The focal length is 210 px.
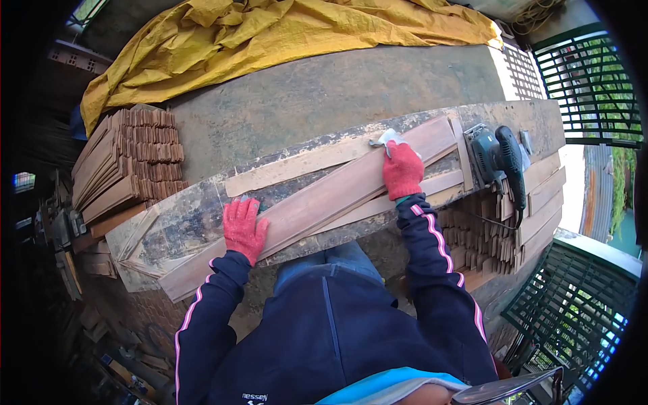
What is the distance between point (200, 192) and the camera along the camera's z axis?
0.463 meters

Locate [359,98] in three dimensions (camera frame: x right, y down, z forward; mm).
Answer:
(154, -610, 1165)

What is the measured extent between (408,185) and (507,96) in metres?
1.887

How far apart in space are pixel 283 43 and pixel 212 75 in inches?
19.61

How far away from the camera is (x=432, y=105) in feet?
3.986

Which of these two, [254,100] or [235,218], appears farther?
[254,100]

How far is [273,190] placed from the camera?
482 mm

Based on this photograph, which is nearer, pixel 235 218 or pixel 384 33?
pixel 235 218

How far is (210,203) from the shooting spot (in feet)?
1.531

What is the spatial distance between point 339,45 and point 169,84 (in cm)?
120.3

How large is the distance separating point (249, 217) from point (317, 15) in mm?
1305

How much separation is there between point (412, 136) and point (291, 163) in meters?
0.299

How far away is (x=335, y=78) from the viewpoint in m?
1.131

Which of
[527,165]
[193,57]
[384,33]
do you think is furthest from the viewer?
[384,33]

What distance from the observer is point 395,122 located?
48.7cm

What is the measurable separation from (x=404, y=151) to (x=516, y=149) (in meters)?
0.322

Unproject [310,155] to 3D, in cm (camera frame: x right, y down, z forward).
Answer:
(-5.4, -9.7, 47.4)

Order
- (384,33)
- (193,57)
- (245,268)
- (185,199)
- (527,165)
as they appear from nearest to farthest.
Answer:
(245,268), (185,199), (527,165), (193,57), (384,33)

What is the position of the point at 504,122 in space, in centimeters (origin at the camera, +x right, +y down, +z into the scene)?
(60.6, -26.8, 51.5)

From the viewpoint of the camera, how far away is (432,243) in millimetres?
368

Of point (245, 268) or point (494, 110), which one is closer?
point (245, 268)

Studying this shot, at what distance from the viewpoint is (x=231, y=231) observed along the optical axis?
0.426m

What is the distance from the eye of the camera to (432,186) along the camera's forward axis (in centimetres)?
51.2
